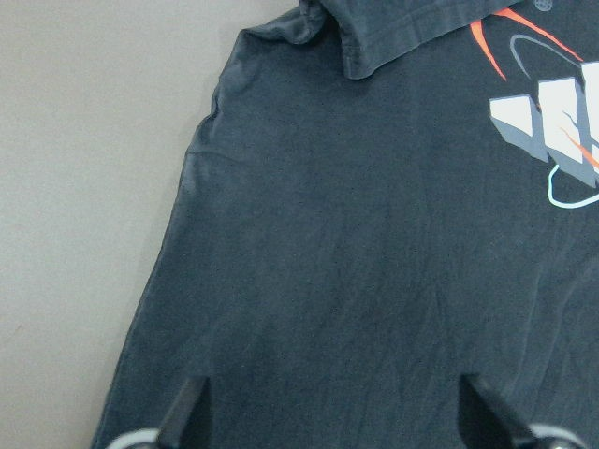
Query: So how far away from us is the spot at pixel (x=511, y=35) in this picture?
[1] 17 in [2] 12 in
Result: [2]
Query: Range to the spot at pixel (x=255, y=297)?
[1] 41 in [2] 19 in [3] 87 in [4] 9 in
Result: [4]
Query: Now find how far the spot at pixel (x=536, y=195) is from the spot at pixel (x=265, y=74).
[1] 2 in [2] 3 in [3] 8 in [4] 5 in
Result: [3]
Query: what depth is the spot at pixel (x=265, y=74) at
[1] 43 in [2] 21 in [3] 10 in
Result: [3]
